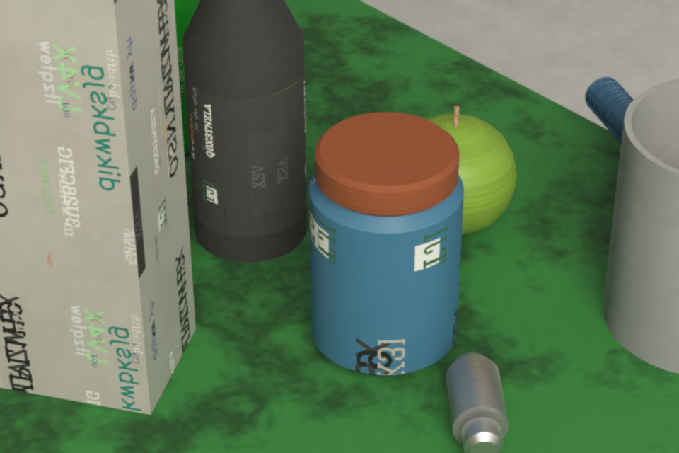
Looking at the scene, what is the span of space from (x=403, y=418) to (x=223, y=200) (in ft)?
0.47

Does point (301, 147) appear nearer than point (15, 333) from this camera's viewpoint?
No

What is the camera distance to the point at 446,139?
27.45 inches

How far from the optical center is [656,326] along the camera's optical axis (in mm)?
724

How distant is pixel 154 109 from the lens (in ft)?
2.15

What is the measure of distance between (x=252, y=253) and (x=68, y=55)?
0.668ft

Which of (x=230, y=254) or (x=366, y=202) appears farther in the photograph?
(x=230, y=254)

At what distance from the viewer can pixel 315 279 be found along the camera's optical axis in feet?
2.35

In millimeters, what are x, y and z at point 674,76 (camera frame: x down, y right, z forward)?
(-215, 480, 2413)

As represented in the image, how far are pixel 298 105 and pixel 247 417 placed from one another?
148mm

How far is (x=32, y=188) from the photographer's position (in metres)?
0.65

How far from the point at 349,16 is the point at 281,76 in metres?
0.26

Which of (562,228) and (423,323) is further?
(562,228)

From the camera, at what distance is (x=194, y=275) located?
0.79 metres

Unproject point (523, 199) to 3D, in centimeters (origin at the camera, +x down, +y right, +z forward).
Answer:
(-1.3, 9.1, 83.8)

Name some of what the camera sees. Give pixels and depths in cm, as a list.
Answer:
- jar [385,243]: 68.0 cm

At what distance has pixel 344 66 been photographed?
3.099ft

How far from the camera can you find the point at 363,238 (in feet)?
2.23
